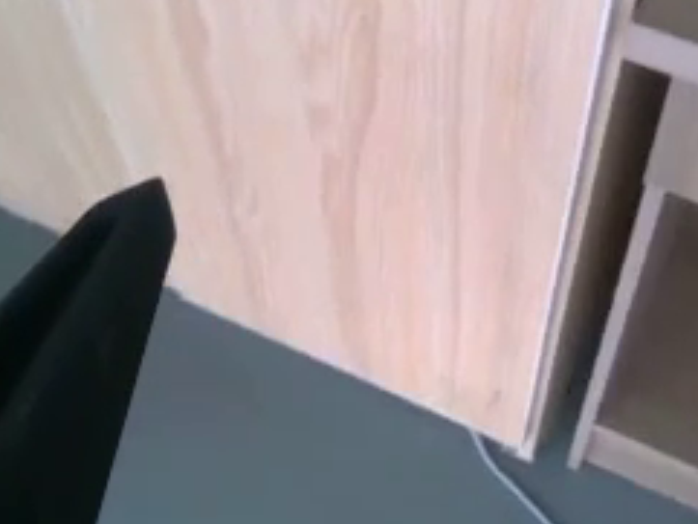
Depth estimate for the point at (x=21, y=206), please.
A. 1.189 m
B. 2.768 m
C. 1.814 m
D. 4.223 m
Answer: A. 1.189 m
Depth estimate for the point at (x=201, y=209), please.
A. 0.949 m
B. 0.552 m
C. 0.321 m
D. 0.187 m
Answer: A. 0.949 m
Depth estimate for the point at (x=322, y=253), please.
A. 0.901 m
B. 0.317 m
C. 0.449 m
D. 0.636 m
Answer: A. 0.901 m
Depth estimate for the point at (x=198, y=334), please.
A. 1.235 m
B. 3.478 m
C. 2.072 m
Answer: A. 1.235 m
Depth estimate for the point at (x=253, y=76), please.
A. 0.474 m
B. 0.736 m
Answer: B. 0.736 m
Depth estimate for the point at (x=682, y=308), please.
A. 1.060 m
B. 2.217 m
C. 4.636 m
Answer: A. 1.060 m
